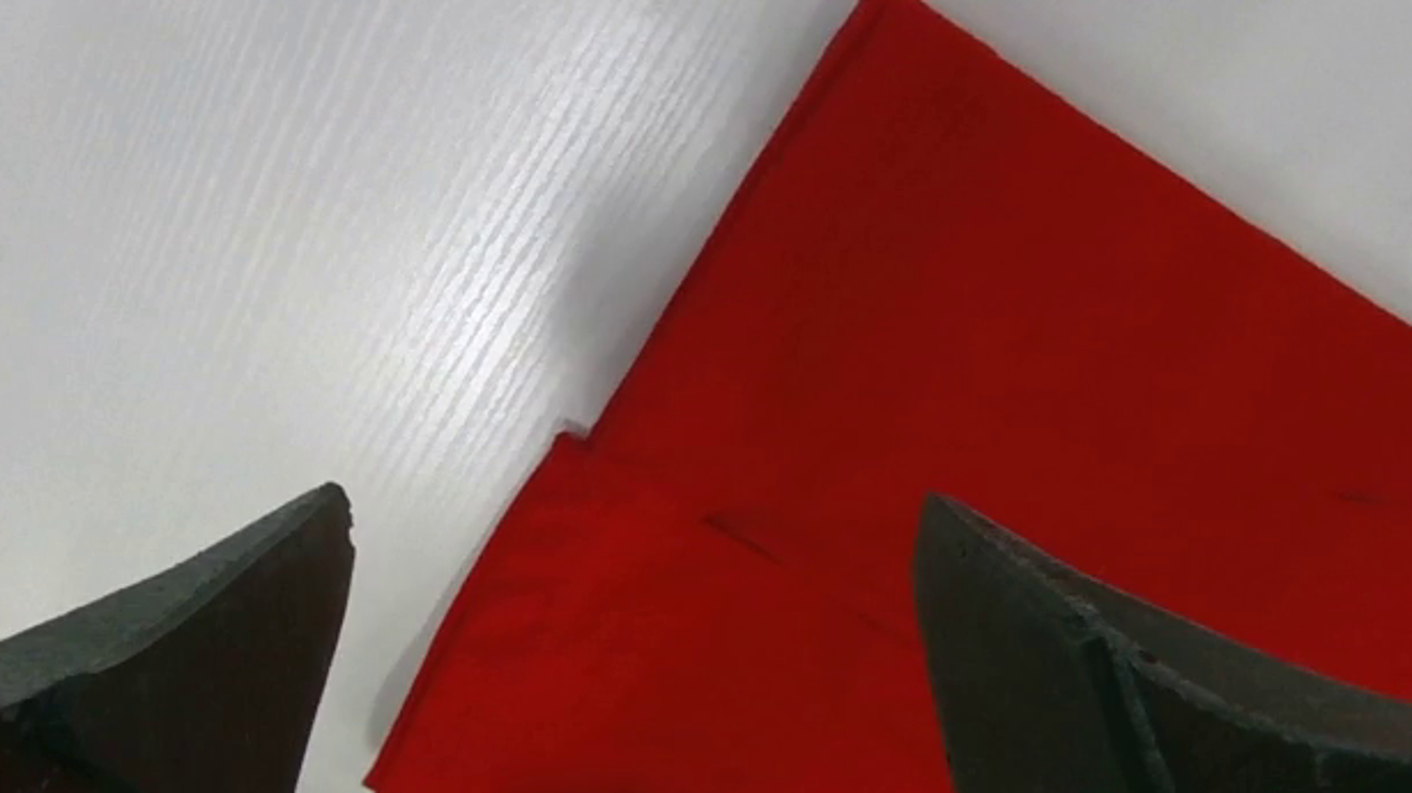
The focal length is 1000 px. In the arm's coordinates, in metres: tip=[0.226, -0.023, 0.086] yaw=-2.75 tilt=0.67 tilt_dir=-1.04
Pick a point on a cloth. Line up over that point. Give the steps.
Cloth: at (980, 320)
Where the gripper would land: (662, 403)
Error right in the image: about 0.067 m
Error up in the image: about 0.021 m
Image right, in the arm's axes = (cos(yaw), sin(yaw)) = (cos(-2.75), sin(-2.75)) = (-0.924, -0.382)
Image up, in the arm's axes = (-sin(yaw), cos(yaw)) = (0.382, -0.924)
Move = error right * image right + error up * image up = 0.067 * (-0.924, -0.382) + 0.021 * (0.382, -0.924) = (-0.054, -0.045) m
Target = tip + move = (0.226, -0.023) + (-0.054, -0.045) = (0.172, -0.068) m
Length of the move = sqrt((-0.054)^2 + (-0.045)^2) = 0.070 m
Lined up already (within 0.02 m)? 0.070 >= 0.02, so no
